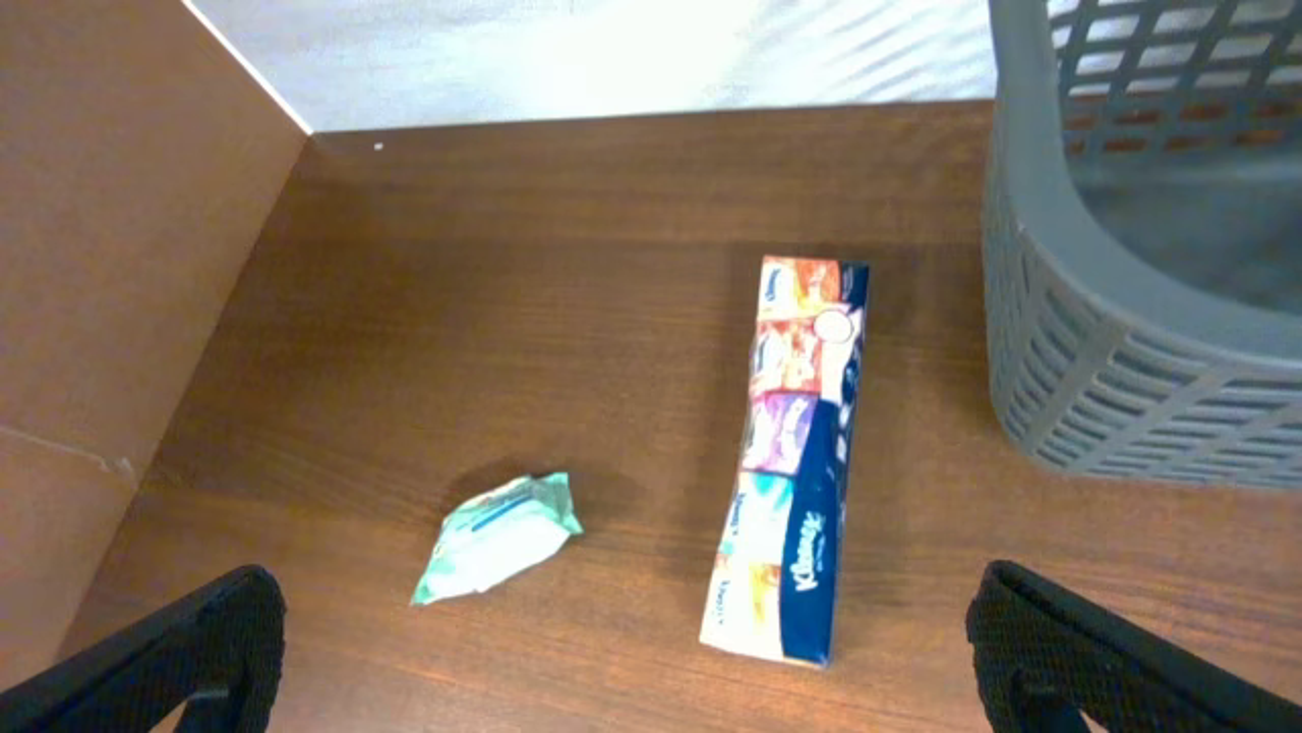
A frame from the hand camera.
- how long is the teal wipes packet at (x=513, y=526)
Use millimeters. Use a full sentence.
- The true length of the teal wipes packet at (x=513, y=526), not its pixel size, is 111 mm.
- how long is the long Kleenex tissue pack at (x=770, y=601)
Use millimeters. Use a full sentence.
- The true length of the long Kleenex tissue pack at (x=770, y=601), not its pixel size, is 263 mm.
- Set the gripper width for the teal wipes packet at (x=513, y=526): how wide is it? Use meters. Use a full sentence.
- Edge to edge, the teal wipes packet at (x=513, y=526) spans 0.061 m.
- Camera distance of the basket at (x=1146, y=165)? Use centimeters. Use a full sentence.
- Looking through the camera, the basket at (x=1146, y=165) is about 44.4 cm away.
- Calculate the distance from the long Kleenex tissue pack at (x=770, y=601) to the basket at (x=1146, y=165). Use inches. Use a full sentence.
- The real-world distance between the long Kleenex tissue pack at (x=770, y=601) and the basket at (x=1146, y=165) is approximately 15.2 in.
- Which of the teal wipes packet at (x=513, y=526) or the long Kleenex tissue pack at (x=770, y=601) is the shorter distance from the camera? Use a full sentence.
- Of the two, the teal wipes packet at (x=513, y=526) and the long Kleenex tissue pack at (x=770, y=601), the one nearest the camera is the long Kleenex tissue pack.
